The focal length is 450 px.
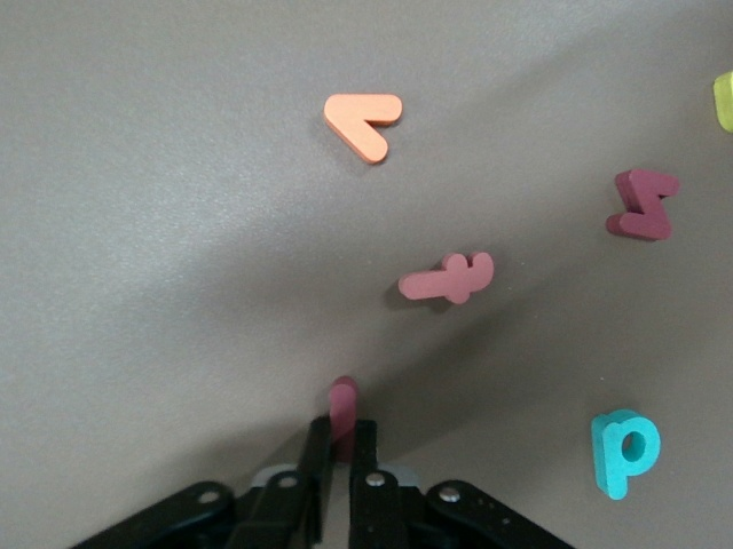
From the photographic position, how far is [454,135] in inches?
6.19

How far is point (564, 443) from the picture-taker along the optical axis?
0.563 ft

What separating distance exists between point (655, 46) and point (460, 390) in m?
0.150

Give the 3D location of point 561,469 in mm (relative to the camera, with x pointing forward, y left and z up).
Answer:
(172, -75, -74)

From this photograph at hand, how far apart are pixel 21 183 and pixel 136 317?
54 mm

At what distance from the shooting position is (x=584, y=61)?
0.163m

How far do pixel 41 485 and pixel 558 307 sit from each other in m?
0.188

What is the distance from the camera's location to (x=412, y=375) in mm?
160

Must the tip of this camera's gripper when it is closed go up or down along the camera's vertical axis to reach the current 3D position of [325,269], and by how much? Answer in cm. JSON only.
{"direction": "up", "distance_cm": 6.6}

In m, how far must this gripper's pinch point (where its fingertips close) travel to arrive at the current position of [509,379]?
0.067

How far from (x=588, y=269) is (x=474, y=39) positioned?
94 millimetres

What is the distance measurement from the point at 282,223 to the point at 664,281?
15.0 centimetres

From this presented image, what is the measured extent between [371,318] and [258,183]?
60 mm

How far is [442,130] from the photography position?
0.156 meters

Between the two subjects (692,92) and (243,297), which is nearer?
(243,297)

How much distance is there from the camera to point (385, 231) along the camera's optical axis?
15.5 centimetres

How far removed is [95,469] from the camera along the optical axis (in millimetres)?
145

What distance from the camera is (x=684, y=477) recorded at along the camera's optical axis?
182 millimetres

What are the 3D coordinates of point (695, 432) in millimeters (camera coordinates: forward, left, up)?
(181, -134, -63)

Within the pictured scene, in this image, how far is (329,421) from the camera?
0.154 meters

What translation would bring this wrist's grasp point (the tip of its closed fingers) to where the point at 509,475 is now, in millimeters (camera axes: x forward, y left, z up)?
(4, -63, -13)

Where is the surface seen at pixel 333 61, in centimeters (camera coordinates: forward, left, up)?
(14.9, 1.2, 7.4)

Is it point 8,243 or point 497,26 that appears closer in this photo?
point 8,243

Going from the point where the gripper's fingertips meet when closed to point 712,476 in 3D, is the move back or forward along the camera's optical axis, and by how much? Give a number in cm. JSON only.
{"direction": "forward", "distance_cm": 1.9}

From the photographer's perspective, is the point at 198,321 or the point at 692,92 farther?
the point at 692,92
